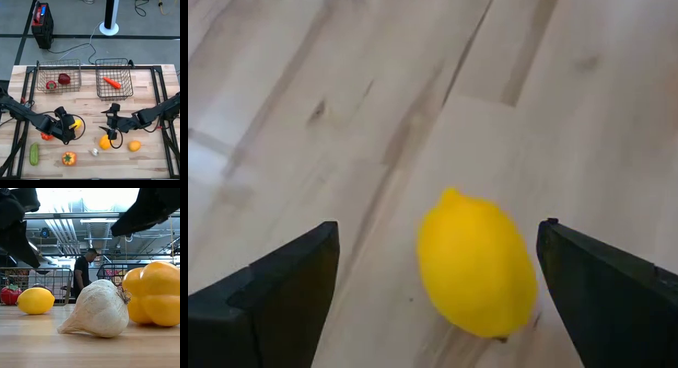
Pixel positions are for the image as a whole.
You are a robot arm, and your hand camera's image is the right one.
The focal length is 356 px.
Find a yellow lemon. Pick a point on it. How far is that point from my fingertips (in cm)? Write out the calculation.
Where the fingertips would meet: at (440, 236), depth ≈ 11.0 cm
Yellow lemon: at (476, 264), depth ≈ 14.8 cm
Forward = object depth - fingertip depth = 14.8 - 11.0 = 3.8 cm
Right of the fingertips ≈ 1.8 cm
Down from the fingertips ≈ 1.8 cm
Distance = √(forward² + right² + down²) = √(3.8² + 1.8² + 1.8²) = 4.6 cm
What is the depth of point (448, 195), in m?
0.174
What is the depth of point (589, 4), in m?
0.239
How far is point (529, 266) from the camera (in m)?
0.157
